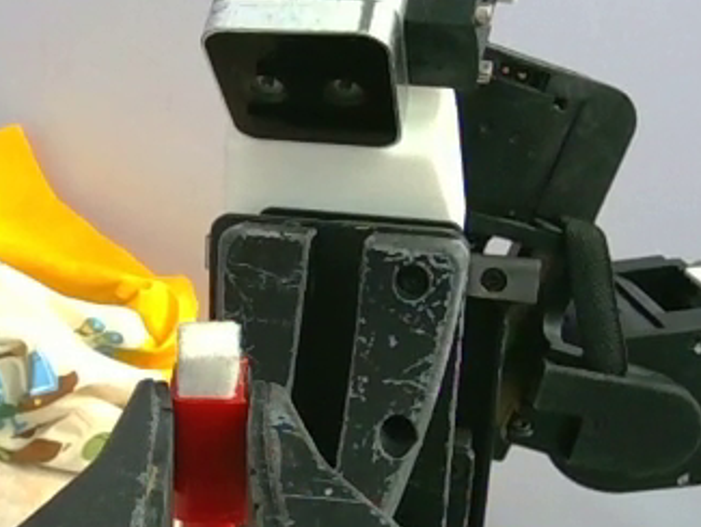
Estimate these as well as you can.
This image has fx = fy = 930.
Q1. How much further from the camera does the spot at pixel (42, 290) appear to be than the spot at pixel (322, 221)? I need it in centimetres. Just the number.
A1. 33.9

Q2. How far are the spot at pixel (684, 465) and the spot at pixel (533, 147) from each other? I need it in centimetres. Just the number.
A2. 11.2

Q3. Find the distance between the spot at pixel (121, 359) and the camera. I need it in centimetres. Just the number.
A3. 57.2

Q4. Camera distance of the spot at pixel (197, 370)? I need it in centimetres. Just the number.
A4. 13.6

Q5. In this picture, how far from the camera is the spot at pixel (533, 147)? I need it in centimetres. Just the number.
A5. 28.7

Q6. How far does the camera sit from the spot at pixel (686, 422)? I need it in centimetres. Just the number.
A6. 29.5

